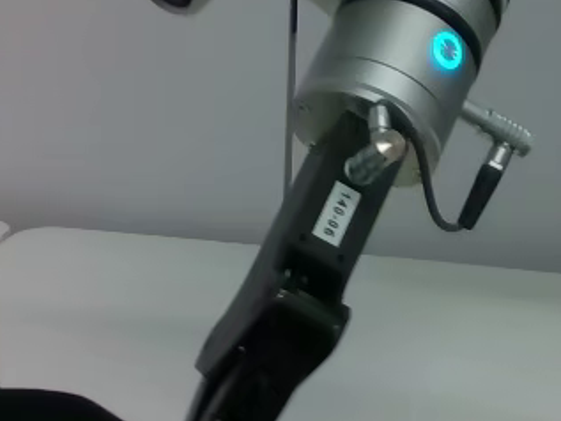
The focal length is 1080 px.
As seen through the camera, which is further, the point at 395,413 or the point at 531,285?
the point at 531,285

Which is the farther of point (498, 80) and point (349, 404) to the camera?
point (498, 80)

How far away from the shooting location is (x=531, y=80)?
2.591ft

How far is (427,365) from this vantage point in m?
0.621

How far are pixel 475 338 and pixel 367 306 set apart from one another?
80 mm

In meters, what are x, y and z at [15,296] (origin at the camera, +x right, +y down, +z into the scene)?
(-0.173, 0.056, 0.712)

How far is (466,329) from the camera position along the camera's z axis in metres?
0.677

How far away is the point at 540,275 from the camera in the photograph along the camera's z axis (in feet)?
2.577

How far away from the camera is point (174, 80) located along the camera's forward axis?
0.833 m

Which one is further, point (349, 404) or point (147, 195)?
point (147, 195)

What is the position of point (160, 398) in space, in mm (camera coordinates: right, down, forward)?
(-63, 100, 571)

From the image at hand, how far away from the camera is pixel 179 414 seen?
55.3 centimetres

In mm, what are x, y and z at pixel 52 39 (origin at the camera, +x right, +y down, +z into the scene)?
(-175, -131, 839)

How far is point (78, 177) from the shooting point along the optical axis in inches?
34.36

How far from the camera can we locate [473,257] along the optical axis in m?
0.833

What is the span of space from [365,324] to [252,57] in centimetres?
24.6

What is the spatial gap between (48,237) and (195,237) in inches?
4.54

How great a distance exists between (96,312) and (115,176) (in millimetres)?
202

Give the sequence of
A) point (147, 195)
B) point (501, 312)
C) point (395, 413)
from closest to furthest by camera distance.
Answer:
point (395, 413) < point (501, 312) < point (147, 195)

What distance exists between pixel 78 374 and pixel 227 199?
0.288 metres

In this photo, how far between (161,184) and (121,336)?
0.236m

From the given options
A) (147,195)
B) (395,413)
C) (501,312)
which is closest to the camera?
(395,413)

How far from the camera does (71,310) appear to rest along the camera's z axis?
0.690 m
